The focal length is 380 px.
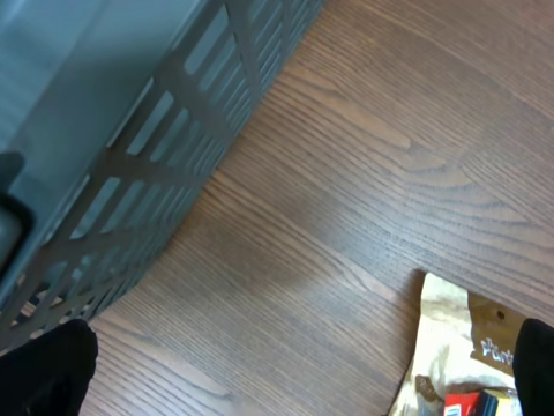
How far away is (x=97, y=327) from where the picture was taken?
0.35 metres

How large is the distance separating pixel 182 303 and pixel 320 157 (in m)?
0.18

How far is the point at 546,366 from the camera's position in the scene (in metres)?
0.08

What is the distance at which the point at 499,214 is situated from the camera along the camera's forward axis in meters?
0.33

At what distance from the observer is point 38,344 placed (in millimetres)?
80

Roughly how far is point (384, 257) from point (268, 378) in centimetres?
15.4

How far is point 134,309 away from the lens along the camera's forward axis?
35.1 cm

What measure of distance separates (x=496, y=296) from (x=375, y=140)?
0.599ft

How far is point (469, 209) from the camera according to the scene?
1.098 feet

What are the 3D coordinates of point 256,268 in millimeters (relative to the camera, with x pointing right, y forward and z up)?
(-18, 344, -55)

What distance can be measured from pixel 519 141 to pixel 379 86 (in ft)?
0.46

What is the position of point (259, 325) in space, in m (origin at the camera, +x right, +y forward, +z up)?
(-0.016, 0.344, -0.107)

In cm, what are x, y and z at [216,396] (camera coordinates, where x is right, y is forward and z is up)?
(-5.5, 34.6, -17.4)

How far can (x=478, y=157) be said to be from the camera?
1.099ft

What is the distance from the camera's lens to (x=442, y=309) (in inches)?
12.43

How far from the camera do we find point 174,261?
0.35 m

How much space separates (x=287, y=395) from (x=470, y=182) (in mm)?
259

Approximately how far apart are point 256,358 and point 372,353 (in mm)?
106
